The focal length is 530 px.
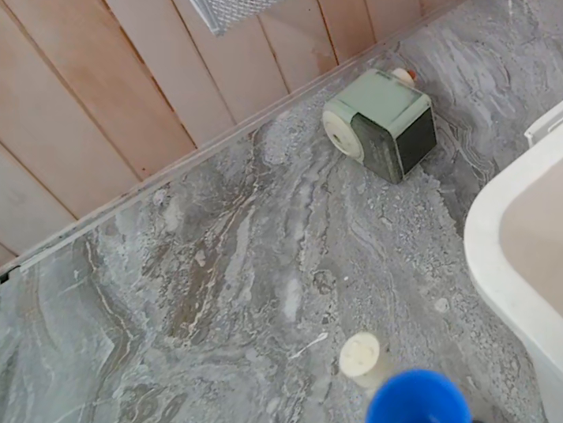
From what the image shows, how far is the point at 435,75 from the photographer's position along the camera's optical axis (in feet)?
1.631

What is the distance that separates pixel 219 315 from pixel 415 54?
0.303 metres

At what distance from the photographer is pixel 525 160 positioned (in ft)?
0.640

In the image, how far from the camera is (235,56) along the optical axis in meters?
0.583

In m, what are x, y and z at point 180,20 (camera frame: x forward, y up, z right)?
(0.542, 0.177, -0.093)

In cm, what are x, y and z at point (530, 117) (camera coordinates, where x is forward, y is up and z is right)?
(42.3, 7.6, 21.6)

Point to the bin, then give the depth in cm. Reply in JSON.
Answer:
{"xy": [512, 213], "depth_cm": 18.9}

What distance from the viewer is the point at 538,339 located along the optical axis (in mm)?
156

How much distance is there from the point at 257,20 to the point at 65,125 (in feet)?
0.673

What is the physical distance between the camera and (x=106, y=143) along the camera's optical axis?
0.593 meters

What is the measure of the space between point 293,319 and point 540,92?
0.281 m

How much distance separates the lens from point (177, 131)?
2.007ft

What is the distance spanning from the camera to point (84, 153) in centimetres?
59.2

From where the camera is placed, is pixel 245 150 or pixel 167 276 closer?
pixel 167 276

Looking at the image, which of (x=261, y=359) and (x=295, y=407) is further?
(x=261, y=359)

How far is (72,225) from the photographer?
63.3cm

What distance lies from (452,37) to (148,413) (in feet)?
1.350

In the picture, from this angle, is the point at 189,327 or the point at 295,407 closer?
the point at 295,407
